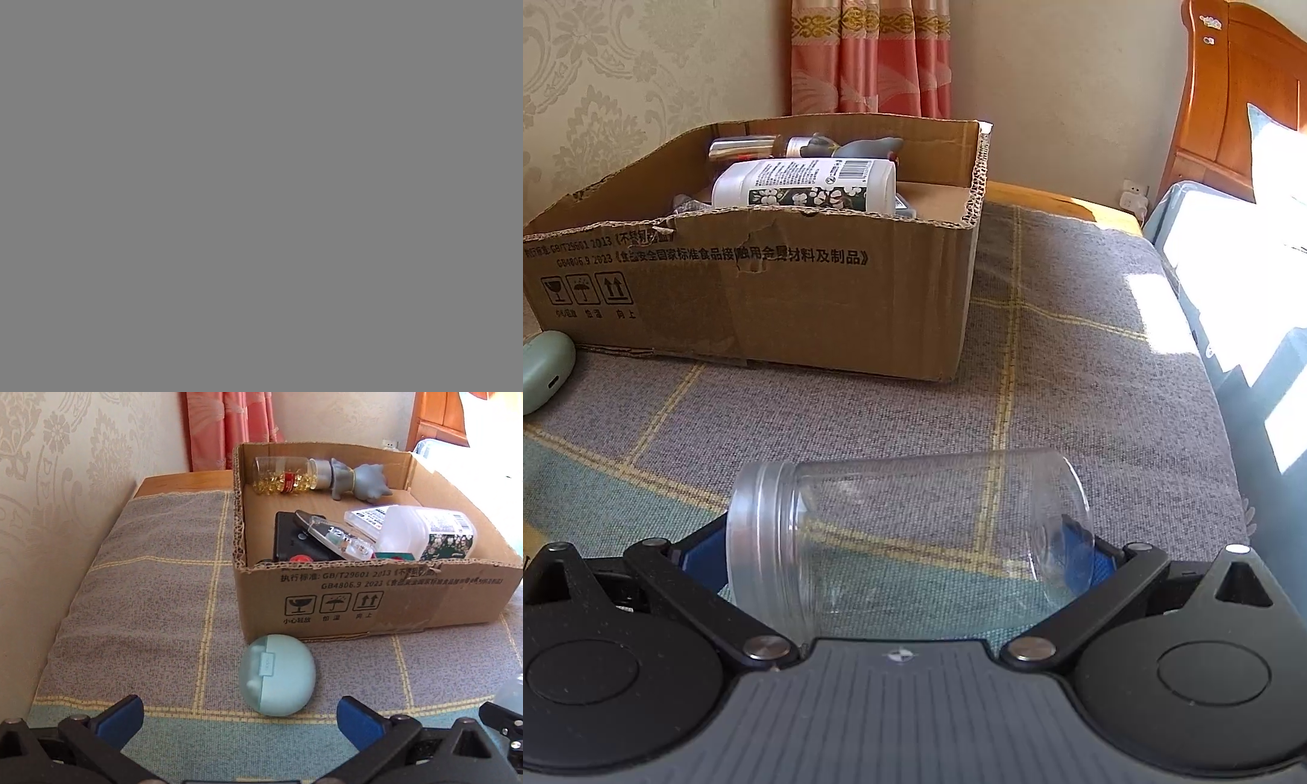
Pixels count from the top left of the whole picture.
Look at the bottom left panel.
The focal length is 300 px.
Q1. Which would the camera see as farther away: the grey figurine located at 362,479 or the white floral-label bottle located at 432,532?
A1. grey figurine

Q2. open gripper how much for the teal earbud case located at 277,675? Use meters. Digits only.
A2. 0.051

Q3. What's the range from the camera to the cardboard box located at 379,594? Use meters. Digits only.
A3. 0.186

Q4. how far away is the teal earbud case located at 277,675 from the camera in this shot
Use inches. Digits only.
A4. 7.4

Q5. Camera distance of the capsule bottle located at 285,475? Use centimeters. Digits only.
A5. 31.3

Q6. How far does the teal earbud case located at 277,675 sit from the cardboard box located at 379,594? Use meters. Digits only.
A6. 0.087

